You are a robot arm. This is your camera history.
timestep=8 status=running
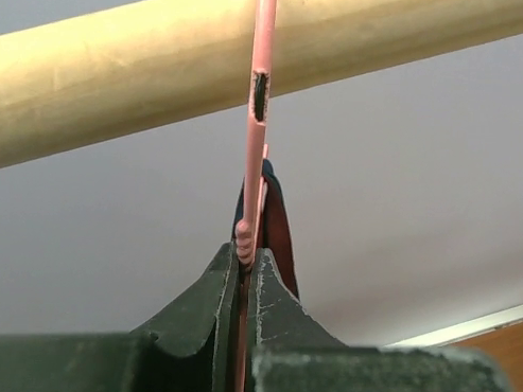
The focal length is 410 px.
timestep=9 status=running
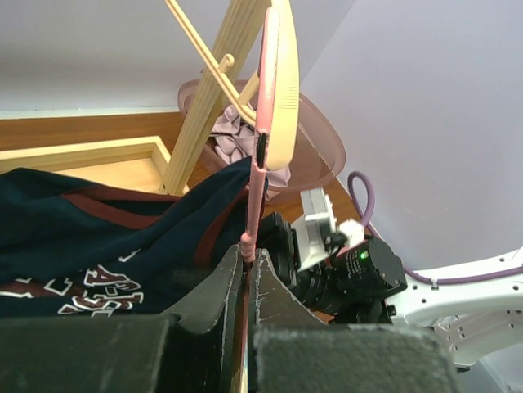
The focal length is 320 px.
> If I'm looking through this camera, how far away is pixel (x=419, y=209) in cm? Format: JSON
{"result_cm": 85.6}
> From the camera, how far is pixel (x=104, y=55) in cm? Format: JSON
{"result_cm": 61.1}
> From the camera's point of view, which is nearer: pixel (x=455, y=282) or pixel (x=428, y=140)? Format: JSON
{"result": "pixel (x=455, y=282)"}
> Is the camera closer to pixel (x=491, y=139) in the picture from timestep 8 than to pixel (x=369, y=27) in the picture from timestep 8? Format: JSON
{"result": false}
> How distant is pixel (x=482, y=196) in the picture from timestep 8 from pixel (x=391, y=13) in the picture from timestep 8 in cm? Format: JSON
{"result_cm": 49.9}
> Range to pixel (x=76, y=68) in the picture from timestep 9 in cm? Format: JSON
{"result_cm": 60.2}
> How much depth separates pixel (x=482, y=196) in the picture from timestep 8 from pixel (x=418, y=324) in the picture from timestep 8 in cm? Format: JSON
{"result_cm": 12.0}
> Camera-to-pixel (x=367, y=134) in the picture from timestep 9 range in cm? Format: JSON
{"result_cm": 91.7}
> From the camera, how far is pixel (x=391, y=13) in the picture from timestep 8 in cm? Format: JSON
{"result_cm": 8.7}
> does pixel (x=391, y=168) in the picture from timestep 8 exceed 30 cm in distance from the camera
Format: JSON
{"result": true}
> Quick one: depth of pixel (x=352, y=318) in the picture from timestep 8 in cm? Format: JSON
{"result_cm": 60.5}
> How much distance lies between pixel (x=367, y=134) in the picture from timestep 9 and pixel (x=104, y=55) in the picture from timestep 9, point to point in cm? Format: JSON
{"result_cm": 68.5}
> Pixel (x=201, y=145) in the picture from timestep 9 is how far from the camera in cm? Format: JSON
{"result_cm": 49.6}
